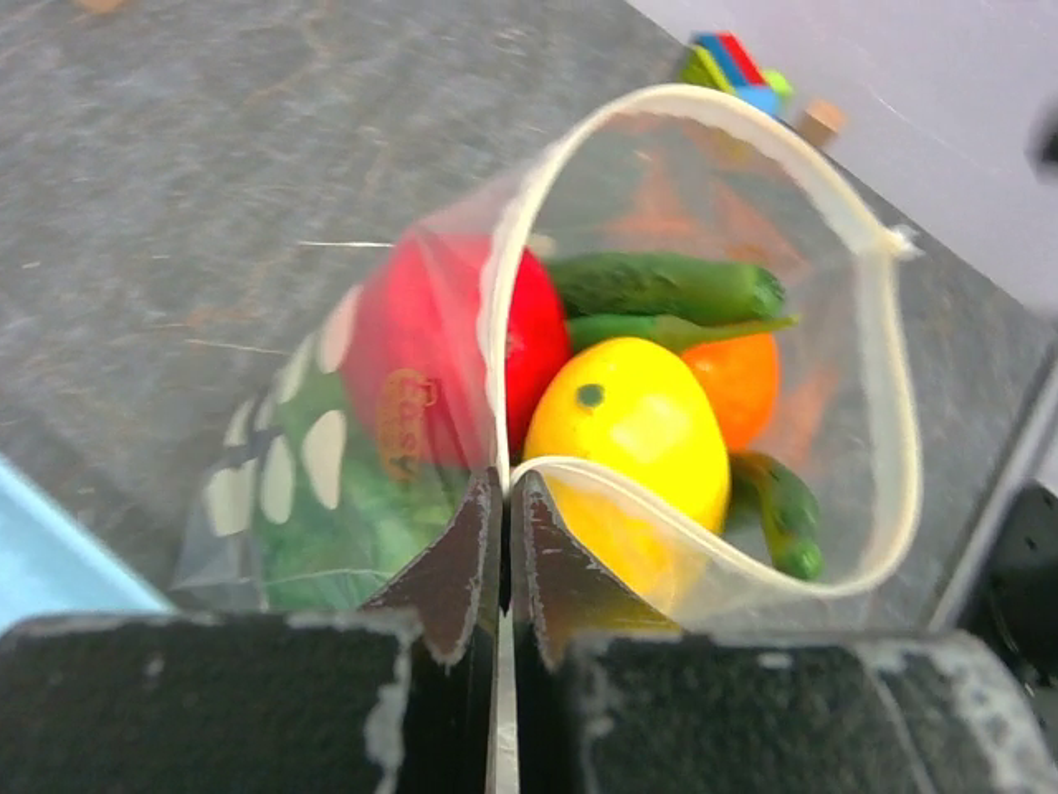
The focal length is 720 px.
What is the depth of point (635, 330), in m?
0.189
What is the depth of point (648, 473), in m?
0.165
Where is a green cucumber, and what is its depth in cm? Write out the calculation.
Pixel: (705, 290)
Endpoints: (665, 312), (668, 253)
Apparent size = √((668 − 665)² + (312 − 253)²) = 59 px
Actual size ≈ 1.6 cm
Distance = focal length × actual size ÷ apparent size = 720 × 1.6 ÷ 59 = 19.5 cm
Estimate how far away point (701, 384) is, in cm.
18.9
